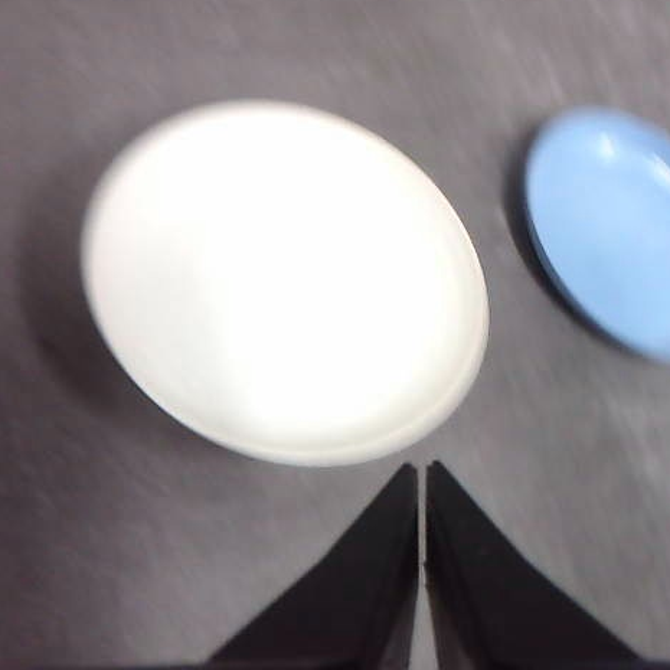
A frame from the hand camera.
Q: how far do I still have to push forward to be even with the blue plate at pixel column 640, row 232
Roughly is fine.
A: about 38cm
Q: How much lateral travel brings the tool tip in line with the white plate at pixel column 283, row 278? Roughly is fine.
A: 8cm left
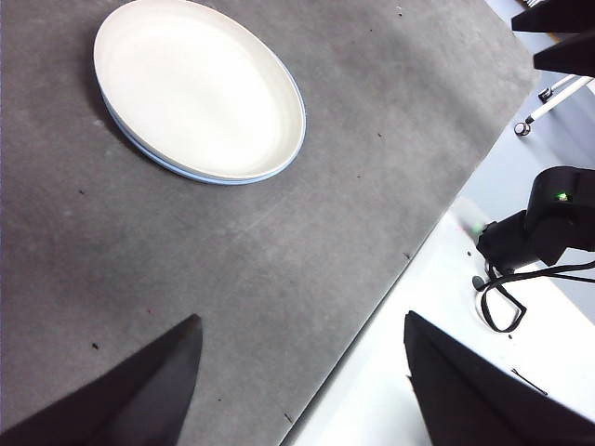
Q: how far do I still have to push forward to be even with the white plate at pixel column 194, row 88
Roughly is fine.
A: about 34cm
Q: How much lateral travel brings the tool tip in line with the white plate at pixel column 194, row 88? Roughly is fine.
A: 11cm left
